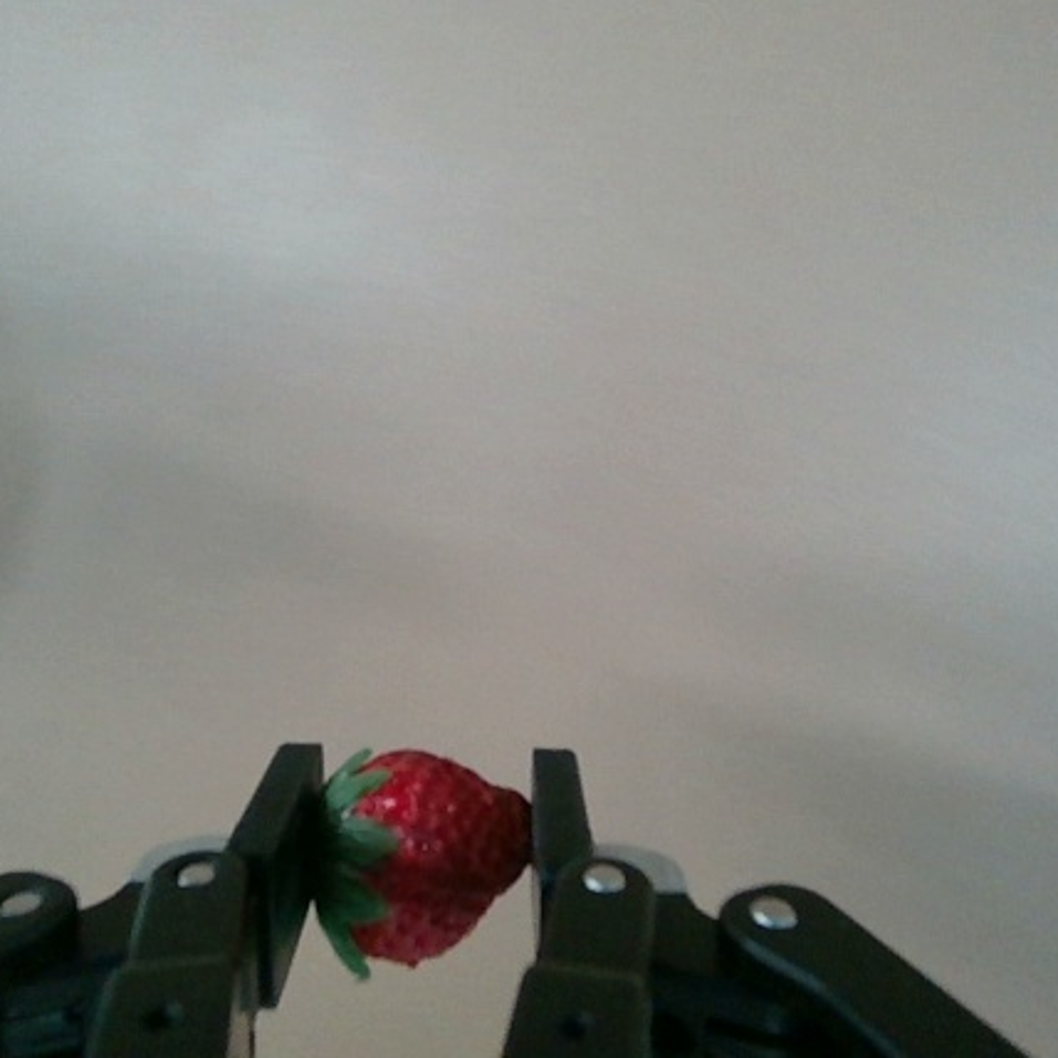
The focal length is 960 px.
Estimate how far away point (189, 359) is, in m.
0.345
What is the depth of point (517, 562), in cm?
32.6
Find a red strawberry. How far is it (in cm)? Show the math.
Pixel: (423, 841)
Opposite edges: (416, 964), (432, 754)
Size in pixels = √((432 − 416)² + (964 − 754)²) = 211 px
Physical size ≈ 2.9 cm
Distance from the camera = focal length × physical size ÷ size in pixels = 960 × 2.9 ÷ 211 = 13.2 cm
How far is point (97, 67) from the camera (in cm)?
34.3
